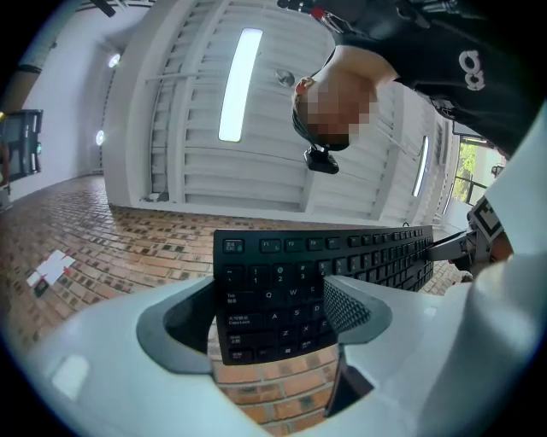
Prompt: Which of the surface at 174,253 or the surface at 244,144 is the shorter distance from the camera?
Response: the surface at 174,253

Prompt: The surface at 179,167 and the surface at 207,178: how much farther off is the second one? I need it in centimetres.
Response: 22.1 cm

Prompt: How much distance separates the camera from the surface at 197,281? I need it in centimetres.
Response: 7.3 cm

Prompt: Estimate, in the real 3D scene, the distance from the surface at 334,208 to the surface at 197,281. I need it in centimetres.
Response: 207.0 cm

